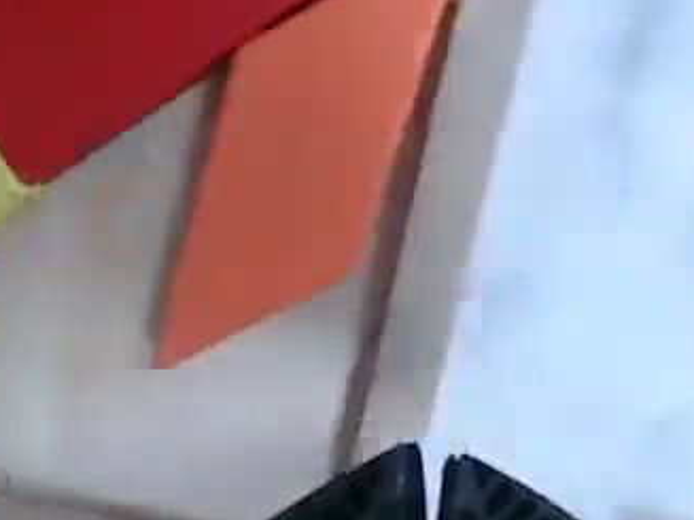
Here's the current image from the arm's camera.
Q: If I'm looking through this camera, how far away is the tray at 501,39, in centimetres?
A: 13cm
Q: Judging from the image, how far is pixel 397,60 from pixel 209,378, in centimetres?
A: 6cm
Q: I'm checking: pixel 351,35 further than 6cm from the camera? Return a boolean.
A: true
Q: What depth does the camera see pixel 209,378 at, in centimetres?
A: 15cm
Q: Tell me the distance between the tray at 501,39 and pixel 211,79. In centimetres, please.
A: 4cm
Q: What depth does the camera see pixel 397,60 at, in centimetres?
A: 13cm
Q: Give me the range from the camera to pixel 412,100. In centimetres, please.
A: 13cm
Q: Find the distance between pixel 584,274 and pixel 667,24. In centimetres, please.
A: 4cm
